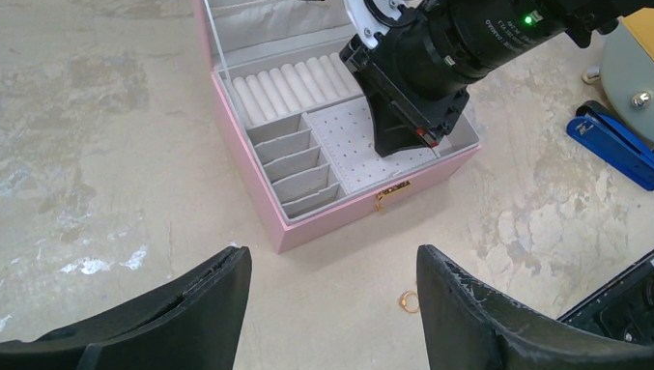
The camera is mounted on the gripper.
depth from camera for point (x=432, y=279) about 11.9 cm
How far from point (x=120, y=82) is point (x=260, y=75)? about 16.5 cm
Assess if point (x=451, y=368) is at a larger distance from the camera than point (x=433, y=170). nope
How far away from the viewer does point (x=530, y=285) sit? about 46.1 cm
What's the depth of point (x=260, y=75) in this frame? about 42.1 cm
